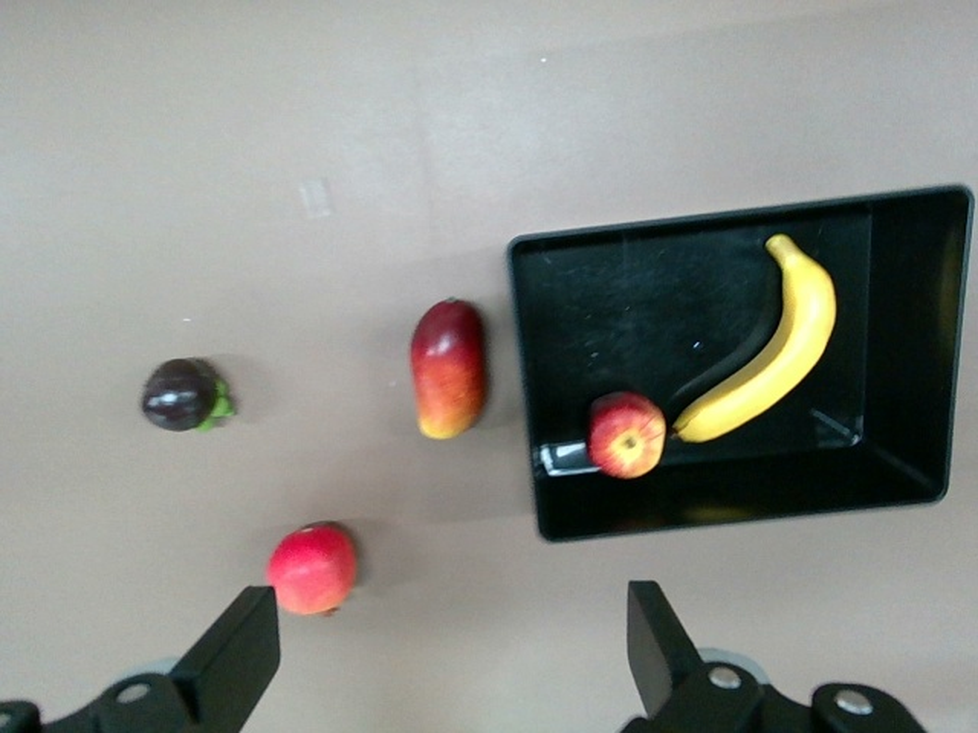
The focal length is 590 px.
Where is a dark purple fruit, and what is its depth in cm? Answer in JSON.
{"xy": [184, 396], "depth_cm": 49.2}
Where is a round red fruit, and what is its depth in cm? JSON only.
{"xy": [310, 568], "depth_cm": 52.3}
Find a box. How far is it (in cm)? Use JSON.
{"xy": [735, 512], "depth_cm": 47.5}
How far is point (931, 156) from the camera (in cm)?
48.2
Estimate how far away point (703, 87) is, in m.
0.472
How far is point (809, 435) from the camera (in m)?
0.549
